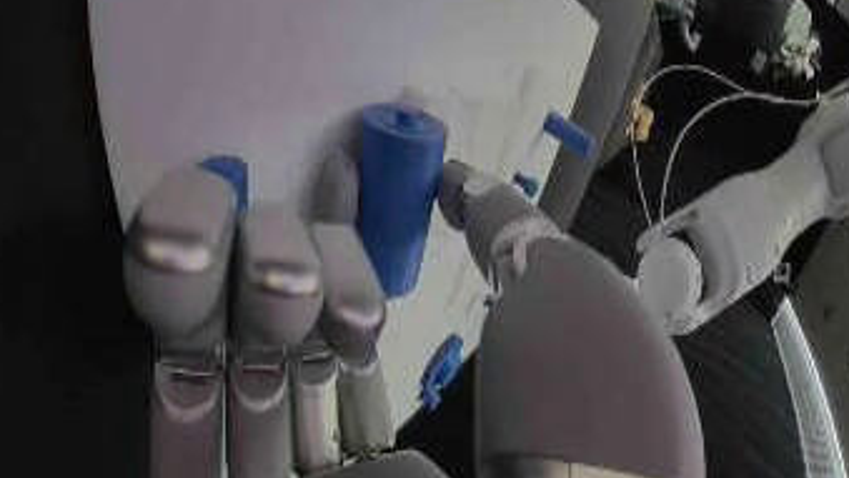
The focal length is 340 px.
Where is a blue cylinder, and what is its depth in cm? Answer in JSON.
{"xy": [401, 161], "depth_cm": 11.6}
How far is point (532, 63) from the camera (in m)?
0.202
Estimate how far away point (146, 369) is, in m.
0.109
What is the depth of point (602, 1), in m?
0.258
